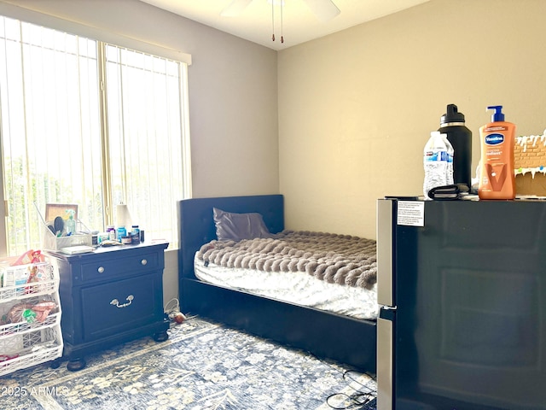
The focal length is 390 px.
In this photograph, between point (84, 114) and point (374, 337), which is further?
point (84, 114)

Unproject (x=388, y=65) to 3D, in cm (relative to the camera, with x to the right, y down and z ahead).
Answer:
(103, -124, 344)

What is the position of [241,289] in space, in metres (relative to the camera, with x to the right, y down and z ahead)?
(-0.23, 0.63, 2.88)

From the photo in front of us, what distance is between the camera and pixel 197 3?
3.10 m

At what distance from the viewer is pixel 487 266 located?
101 centimetres

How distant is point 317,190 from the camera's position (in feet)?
13.2

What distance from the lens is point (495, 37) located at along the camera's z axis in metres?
2.85

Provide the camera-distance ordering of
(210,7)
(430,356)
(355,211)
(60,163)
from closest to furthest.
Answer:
(430,356)
(60,163)
(210,7)
(355,211)

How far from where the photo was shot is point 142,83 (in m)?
3.15

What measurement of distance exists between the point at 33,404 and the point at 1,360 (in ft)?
1.37

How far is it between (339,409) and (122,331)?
1.51 metres

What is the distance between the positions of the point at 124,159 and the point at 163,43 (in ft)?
3.43

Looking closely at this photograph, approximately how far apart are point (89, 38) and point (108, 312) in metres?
1.92

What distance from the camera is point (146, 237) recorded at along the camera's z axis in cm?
316

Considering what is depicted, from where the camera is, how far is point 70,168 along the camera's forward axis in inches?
107

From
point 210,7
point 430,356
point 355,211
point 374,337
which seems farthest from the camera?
point 355,211

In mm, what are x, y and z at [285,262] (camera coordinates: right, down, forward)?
(84, 390, 2621)

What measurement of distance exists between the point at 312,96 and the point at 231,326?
2399 millimetres

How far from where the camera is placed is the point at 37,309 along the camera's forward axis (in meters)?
2.31

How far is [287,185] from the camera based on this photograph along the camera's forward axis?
4297 millimetres

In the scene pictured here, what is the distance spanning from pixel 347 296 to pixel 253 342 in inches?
32.4

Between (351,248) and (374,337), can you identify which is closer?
(374,337)

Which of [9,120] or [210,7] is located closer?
[9,120]
